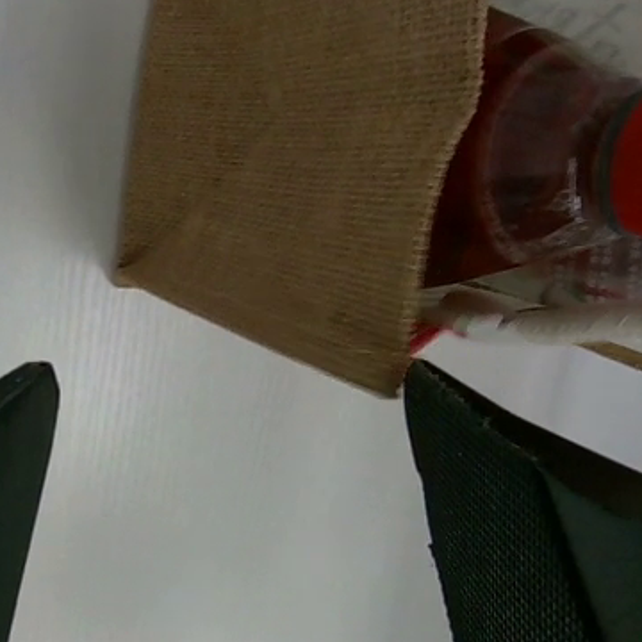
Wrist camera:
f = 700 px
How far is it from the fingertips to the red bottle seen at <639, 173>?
It's 95 millimetres.
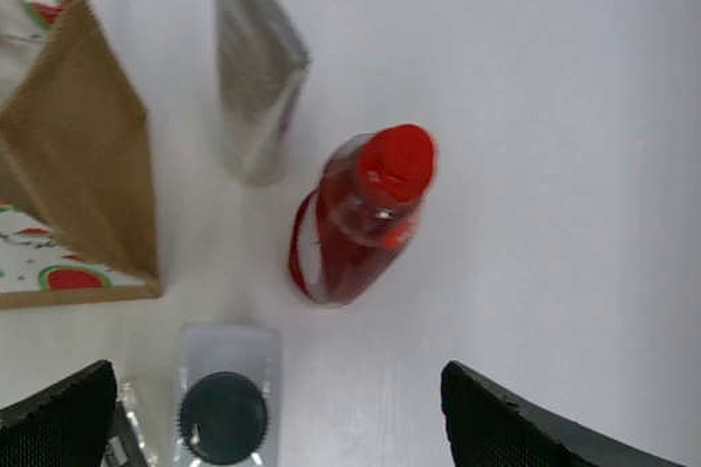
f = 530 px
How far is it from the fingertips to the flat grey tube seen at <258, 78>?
It's 156 millimetres.
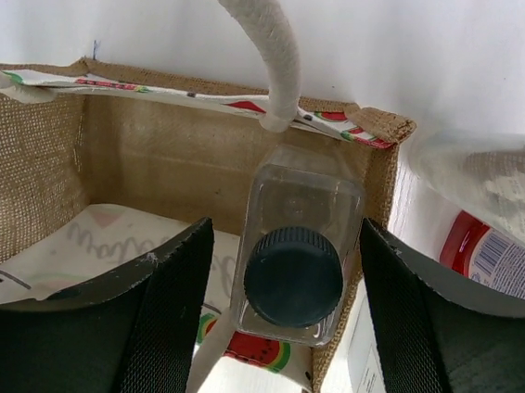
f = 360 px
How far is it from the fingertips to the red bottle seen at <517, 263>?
It's 173 millimetres.
